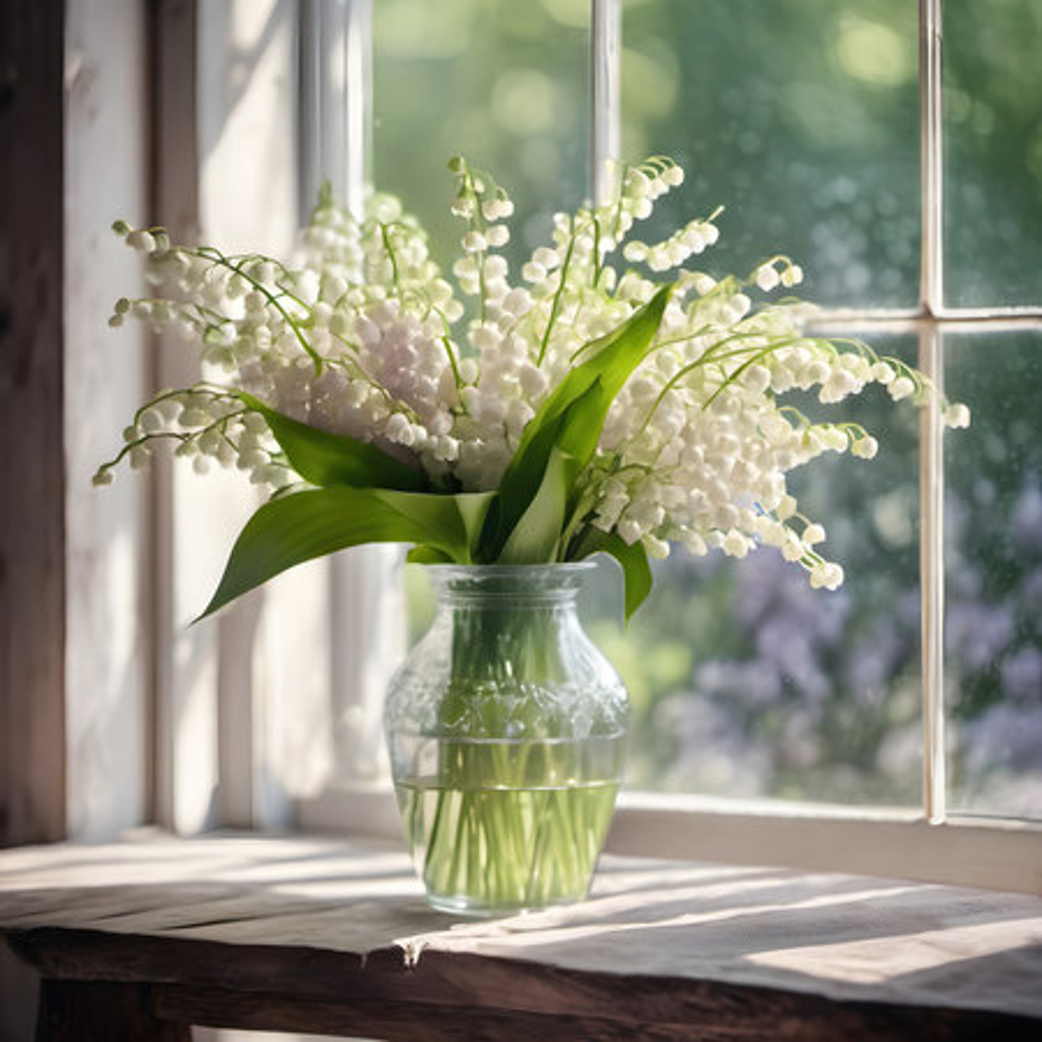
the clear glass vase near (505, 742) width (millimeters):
100
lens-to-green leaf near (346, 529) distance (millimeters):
1021
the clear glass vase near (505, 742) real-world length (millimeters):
151
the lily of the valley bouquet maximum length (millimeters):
369
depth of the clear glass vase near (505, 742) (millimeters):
1008
